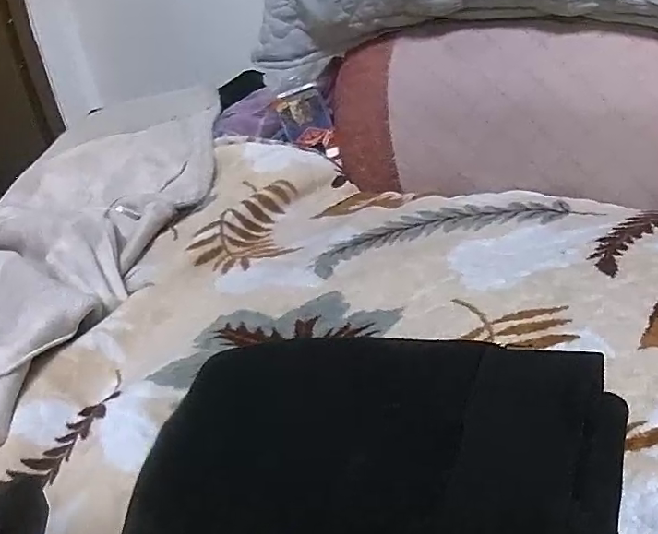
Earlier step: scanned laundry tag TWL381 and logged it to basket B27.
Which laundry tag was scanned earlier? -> Tag TWL381
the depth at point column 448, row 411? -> I'd estimate 8.8 in.
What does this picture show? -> It shows a folded black piece of fabric lying on a bed with a leaf-patterned blanket, with other bedding around it.
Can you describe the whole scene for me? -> A bed is spread with a cream blanket printed with brown and grey leaves, and a folded black garment or cloth rests on it in the foreground. A rumpled pale cloth lies on the left, while a pink and reddish-brown pillow or cushion sits at the back beneath something quilted and light grey. A pale wall is visible behind the bed.
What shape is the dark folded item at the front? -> It is roughly rectangular with rounded corners.
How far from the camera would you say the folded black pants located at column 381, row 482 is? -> Somewhere near 8.1 in.
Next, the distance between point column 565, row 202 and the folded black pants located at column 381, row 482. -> They're about 15.4 in apart.
